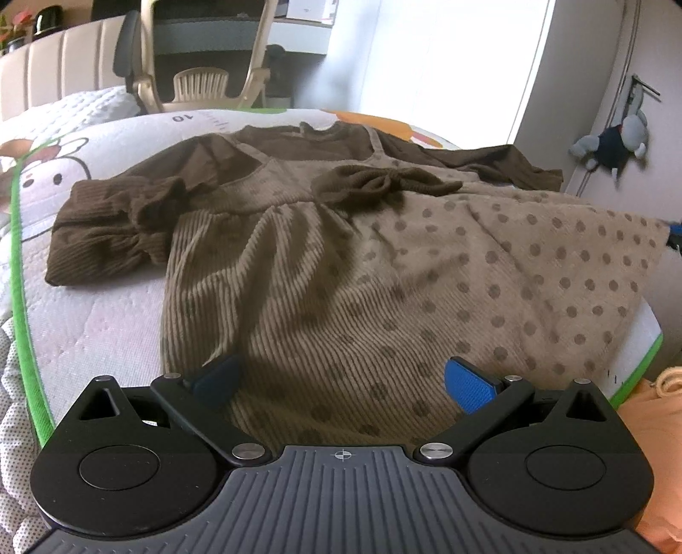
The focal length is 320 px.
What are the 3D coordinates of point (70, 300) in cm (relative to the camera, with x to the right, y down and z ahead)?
(-17.3, 1.2, 14.9)

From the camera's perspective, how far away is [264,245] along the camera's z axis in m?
0.195

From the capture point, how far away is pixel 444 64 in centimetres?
80.5

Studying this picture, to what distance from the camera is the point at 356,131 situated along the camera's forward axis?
1.350 feet

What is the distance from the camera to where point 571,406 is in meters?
0.067

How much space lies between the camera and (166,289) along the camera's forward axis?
0.156m

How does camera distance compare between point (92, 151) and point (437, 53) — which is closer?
point (92, 151)

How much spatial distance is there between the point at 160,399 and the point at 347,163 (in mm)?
302

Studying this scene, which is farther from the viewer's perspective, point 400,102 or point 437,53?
point 400,102

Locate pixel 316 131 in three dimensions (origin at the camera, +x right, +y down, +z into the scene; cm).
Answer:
(-3.5, -20.2, 40.0)

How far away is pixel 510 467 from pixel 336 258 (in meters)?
0.171

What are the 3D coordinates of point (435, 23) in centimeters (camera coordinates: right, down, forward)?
(30.1, -83.9, 76.0)

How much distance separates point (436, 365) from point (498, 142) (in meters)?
0.829

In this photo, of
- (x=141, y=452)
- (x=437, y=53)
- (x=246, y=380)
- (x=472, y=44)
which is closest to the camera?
(x=141, y=452)

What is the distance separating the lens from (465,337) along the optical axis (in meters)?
0.162

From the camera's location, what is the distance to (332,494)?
47mm

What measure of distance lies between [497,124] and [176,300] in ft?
2.931

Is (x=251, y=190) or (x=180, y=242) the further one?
(x=251, y=190)

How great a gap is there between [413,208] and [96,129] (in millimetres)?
449

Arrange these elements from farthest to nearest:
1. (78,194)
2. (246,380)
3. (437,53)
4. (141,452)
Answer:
(437,53) → (78,194) → (246,380) → (141,452)

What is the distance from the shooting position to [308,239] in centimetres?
21.3

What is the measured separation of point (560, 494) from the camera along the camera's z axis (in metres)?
0.039

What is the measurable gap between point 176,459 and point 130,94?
47.25 inches
